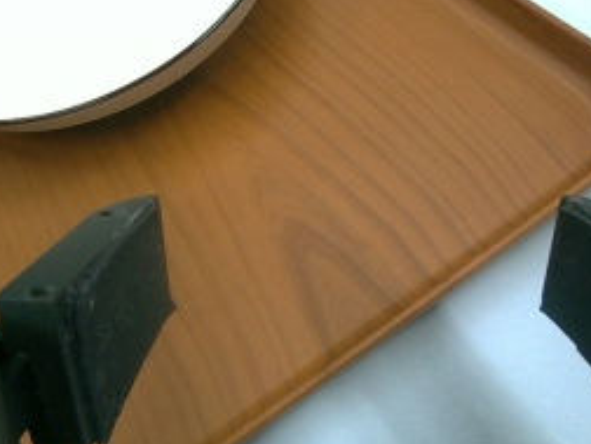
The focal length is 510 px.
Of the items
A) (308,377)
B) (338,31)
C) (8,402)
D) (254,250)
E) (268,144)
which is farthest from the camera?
(338,31)

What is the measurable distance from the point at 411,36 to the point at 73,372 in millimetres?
175

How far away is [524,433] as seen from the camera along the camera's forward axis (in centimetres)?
12.3

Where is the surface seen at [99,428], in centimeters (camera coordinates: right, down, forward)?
(-2.9, 3.1, 7.7)

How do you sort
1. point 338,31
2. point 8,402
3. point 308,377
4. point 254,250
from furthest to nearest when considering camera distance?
point 338,31 > point 254,250 > point 308,377 > point 8,402

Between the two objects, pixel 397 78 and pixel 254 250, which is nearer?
pixel 254 250

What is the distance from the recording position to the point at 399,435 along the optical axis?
5.10 inches

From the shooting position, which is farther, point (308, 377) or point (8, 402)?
point (308, 377)

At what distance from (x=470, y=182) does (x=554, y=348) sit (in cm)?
5.7

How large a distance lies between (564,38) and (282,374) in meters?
0.148

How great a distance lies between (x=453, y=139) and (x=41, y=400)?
142 mm

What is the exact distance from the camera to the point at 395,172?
0.551ft

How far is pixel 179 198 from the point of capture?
0.180 m

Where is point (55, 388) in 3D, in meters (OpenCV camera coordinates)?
(-0.034, 0.024, 0.073)

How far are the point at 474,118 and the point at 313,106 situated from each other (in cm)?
5.8

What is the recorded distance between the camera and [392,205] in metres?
0.162

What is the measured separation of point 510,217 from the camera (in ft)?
0.496

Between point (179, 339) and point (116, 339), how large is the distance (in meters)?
0.071

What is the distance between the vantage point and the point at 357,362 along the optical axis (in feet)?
0.467

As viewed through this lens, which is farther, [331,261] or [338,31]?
[338,31]

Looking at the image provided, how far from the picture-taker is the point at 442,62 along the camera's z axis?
7.45 inches

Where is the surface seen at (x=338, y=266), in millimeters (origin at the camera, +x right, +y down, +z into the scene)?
(13, 14, 154)

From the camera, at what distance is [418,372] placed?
13.7 cm
